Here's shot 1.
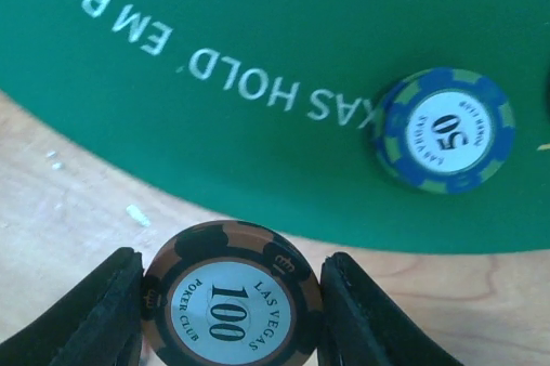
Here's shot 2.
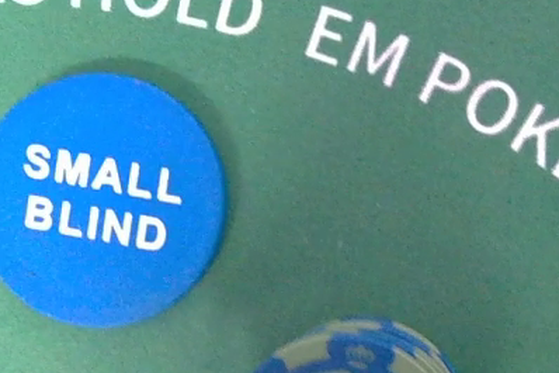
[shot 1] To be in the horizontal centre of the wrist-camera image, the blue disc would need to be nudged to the left.
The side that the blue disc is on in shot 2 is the left.
